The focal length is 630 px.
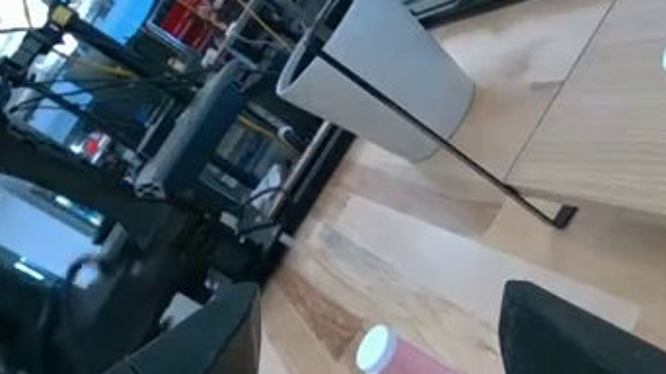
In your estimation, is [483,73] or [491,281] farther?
[483,73]

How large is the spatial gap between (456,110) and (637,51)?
25.6cm

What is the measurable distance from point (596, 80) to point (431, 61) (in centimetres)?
23.9

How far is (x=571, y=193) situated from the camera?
0.976 feet

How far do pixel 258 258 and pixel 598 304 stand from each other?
520 millimetres

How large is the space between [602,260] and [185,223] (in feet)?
1.672

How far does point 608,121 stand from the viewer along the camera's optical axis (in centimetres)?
30.1

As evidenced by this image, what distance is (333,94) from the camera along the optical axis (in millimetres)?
536

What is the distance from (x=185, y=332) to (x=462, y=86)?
1.708 feet

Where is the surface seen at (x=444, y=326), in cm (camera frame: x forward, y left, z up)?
(40.6, -7.2, -9.0)

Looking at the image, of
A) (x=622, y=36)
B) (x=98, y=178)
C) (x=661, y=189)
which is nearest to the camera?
(x=661, y=189)

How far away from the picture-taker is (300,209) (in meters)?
0.806

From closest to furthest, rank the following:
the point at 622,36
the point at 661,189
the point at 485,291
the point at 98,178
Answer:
the point at 661,189 < the point at 622,36 < the point at 485,291 < the point at 98,178

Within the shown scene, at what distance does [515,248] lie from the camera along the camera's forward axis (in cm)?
39.0

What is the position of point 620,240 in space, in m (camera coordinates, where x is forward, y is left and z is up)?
(0.320, -0.145, -0.027)

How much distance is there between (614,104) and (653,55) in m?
0.028

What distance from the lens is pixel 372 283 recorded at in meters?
0.529

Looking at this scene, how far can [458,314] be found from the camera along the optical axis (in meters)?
0.401

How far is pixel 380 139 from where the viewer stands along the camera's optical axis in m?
0.581

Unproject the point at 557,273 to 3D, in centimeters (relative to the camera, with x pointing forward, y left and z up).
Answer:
(34.5, -12.3, -4.7)

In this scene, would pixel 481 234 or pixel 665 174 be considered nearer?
pixel 665 174

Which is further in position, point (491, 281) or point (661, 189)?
point (491, 281)

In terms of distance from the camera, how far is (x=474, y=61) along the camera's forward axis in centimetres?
61.5
